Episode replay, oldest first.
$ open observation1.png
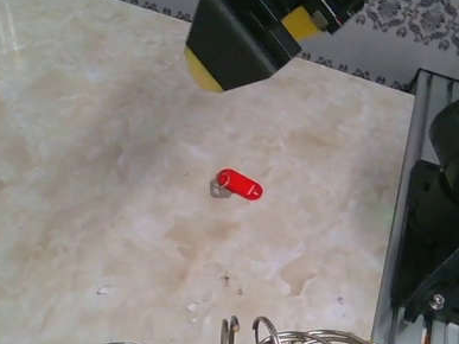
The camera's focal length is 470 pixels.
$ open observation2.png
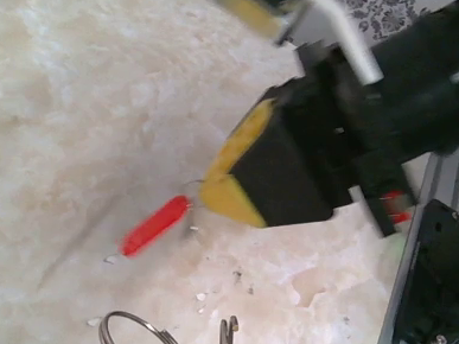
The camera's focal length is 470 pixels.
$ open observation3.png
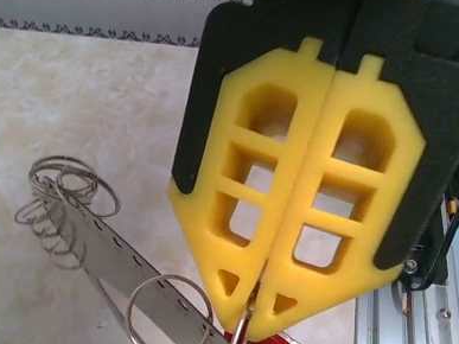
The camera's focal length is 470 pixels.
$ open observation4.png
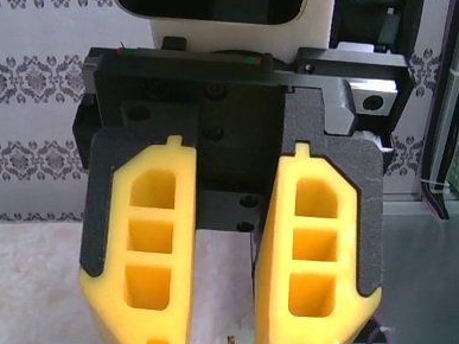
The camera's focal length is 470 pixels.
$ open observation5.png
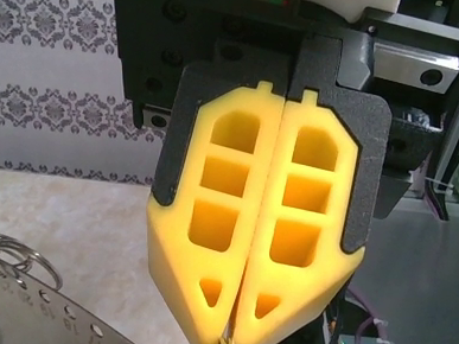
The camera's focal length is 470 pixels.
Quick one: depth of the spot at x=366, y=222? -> 107 millimeters
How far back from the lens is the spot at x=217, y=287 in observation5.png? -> 101 millimeters
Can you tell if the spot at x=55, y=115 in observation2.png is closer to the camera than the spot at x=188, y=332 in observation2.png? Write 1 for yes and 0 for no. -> 0
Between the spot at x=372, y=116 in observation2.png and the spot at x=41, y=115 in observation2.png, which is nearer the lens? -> the spot at x=372, y=116 in observation2.png
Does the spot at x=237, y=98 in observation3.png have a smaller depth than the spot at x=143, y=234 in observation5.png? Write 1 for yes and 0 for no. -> 1
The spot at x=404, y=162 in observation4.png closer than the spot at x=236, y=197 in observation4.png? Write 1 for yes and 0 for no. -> 0
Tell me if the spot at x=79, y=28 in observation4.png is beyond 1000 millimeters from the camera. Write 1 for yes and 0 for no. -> 0
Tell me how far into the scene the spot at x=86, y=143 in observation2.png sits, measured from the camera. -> 410 millimeters
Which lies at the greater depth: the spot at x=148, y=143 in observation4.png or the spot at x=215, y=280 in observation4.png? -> the spot at x=215, y=280 in observation4.png
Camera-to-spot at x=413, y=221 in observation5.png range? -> 693 millimeters
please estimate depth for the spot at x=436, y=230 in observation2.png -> 487 millimeters
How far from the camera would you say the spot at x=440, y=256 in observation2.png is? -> 428 millimeters
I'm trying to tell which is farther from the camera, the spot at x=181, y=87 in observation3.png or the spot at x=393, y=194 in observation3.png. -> the spot at x=181, y=87 in observation3.png
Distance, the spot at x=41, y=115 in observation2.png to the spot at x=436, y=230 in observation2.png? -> 404 millimeters
